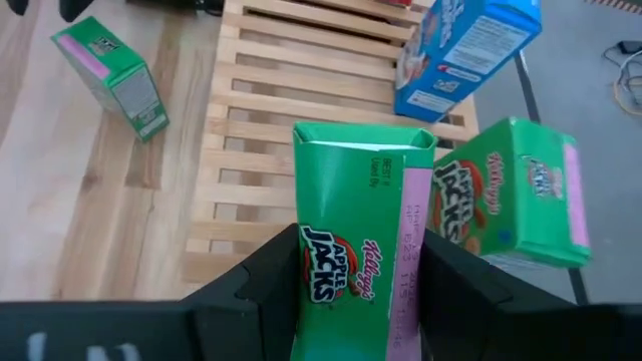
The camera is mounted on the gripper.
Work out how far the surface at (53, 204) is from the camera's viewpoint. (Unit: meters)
0.360 m
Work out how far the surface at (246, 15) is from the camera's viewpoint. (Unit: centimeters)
30.5 cm
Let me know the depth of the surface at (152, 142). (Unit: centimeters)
41.6 cm
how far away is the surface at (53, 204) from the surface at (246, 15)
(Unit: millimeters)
299 mm
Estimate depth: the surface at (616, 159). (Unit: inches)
80.9 in
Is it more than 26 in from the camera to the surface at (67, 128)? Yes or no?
no
